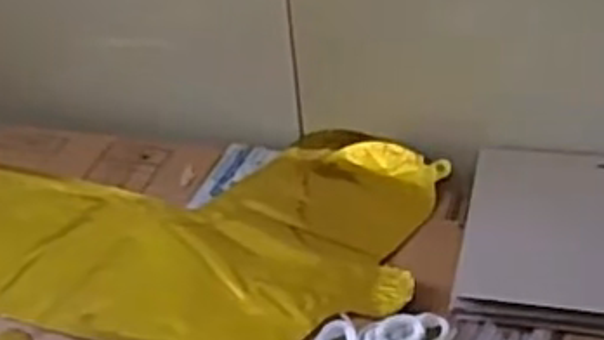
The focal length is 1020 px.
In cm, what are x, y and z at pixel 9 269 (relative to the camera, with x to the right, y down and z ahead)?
(-20.3, 6.9, 71.3)

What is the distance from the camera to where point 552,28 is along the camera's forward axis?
2.430 feet

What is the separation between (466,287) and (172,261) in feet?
0.66

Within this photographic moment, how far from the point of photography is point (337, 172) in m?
0.78

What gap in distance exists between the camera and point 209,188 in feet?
2.53

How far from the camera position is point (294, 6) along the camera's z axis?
79.0cm

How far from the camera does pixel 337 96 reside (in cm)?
80.5

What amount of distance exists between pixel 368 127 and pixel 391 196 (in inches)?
3.11

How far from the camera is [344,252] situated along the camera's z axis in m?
0.69

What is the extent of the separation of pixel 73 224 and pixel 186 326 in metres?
0.14

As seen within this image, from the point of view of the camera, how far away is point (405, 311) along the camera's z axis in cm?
63.7

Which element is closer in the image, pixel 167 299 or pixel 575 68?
pixel 167 299

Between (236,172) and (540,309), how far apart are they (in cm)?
26.7

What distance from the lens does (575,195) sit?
0.71 m

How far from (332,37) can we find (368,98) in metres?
0.06

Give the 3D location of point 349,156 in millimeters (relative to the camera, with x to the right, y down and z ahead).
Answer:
(37, -10, 789)

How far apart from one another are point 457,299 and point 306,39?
26.1 cm

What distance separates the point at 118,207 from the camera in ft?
2.48

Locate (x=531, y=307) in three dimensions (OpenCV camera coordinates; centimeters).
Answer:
(14.2, 8.5, 63.3)
